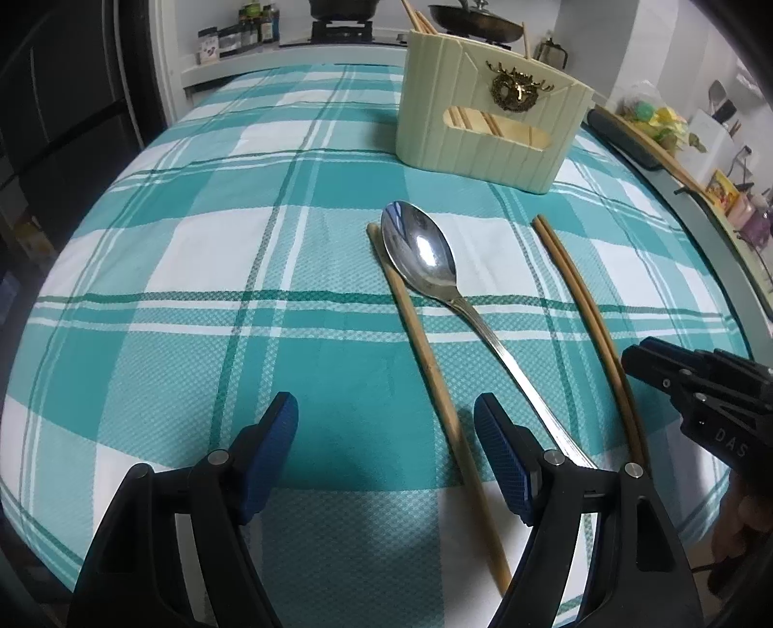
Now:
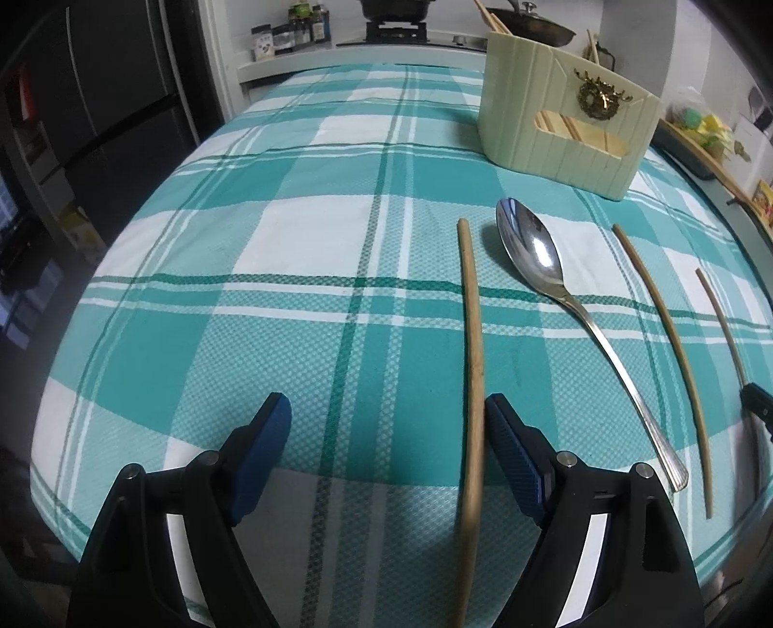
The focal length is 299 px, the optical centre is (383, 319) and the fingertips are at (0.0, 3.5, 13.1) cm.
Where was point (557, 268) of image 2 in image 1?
[449, 269]
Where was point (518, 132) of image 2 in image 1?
[426, 130]
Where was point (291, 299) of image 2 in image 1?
[189, 314]
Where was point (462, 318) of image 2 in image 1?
[337, 326]
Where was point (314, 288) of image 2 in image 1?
[208, 303]
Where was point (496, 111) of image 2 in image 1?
[406, 109]
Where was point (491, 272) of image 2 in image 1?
[375, 277]
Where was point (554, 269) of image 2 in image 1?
[445, 270]
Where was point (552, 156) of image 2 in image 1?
[465, 153]
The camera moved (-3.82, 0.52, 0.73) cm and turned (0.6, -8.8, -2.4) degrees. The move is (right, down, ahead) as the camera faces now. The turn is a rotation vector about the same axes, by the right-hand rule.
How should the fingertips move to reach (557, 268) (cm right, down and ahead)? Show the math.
Same point in image 1: (449, 269)
Lens distortion: too large to triangulate
Depth ≈ 14.4 cm
Right of the camera ≈ 9.6 cm
Down from the camera ≈ -2.9 cm
From the fingertips = (right, down, depth) − fingertips = (9.6, -2.9, 14.4) − (0.0, 3.5, 13.1) = (9.6, -6.4, 1.3) cm
Would closing now pinch that exact spot? no
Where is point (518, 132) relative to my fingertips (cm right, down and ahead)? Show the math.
Same point in image 1: (426, 130)
Lens distortion: too large to triangulate
Depth ≈ 19.1 cm
Right of the camera ≈ 11.0 cm
Down from the camera ≈ -15.4 cm
From the fingertips = (right, down, depth) − fingertips = (11.0, -15.4, 19.1) − (0.0, 3.5, 13.1) = (11.0, -18.9, 6.0) cm
Would closing now pinch that exact spot? no
